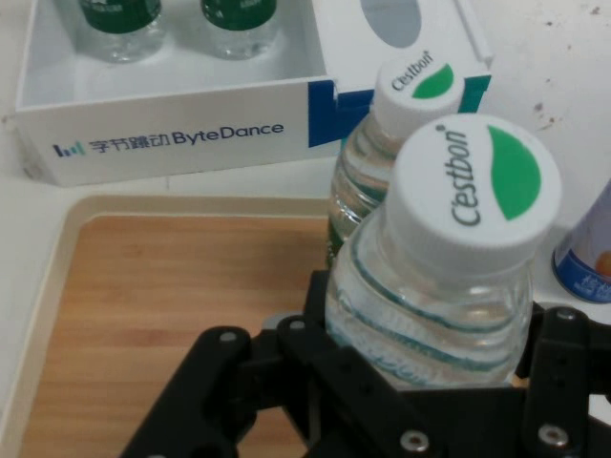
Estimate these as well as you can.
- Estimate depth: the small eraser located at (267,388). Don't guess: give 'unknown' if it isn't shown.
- unknown
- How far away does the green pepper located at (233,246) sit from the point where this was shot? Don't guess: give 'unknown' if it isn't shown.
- unknown
- What's the depth of the white box wall located at (173,139) in this frame? Don't guess: give 'unknown' if it isn't shown.
- Its depth is about 15.5 inches.
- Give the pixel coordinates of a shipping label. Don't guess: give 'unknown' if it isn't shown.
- unknown
